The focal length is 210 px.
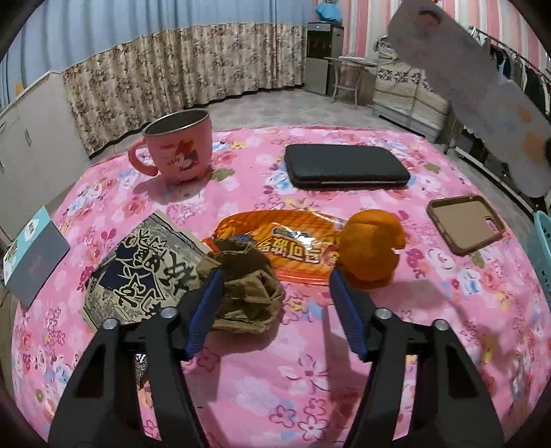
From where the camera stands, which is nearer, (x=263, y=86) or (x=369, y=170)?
(x=369, y=170)

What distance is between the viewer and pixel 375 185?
0.741ft

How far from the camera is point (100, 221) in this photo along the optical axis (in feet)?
0.623

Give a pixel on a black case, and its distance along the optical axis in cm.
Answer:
(344, 165), 22.9 cm

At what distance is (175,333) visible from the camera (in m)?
0.064

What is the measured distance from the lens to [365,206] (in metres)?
0.202

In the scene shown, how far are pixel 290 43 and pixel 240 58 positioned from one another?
2.369 ft

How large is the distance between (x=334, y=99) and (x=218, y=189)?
8.416 ft

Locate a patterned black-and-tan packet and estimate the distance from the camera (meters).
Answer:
[148, 268], 0.122 meters

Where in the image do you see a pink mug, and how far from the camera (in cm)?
(179,148), 19.0 cm

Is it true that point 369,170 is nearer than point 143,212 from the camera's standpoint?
No

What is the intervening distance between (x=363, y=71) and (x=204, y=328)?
107.40 inches

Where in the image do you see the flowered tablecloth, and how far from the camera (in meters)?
[310,379], 0.099 meters

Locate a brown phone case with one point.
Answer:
[465, 227]

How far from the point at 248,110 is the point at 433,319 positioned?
2.069 metres

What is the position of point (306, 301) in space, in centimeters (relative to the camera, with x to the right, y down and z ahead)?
(2.1, 5.5, 13.7)

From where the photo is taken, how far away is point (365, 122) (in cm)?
169.4

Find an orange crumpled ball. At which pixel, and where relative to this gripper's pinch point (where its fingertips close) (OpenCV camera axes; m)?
(372, 248), offset (0.061, -0.016, -0.008)

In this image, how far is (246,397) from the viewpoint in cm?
9.0

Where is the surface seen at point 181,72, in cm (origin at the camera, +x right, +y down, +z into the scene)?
(-94.1, -147.5, 160.5)

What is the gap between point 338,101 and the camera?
2.140 meters

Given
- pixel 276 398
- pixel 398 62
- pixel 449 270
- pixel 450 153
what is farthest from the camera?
pixel 450 153

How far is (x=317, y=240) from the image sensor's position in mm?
172
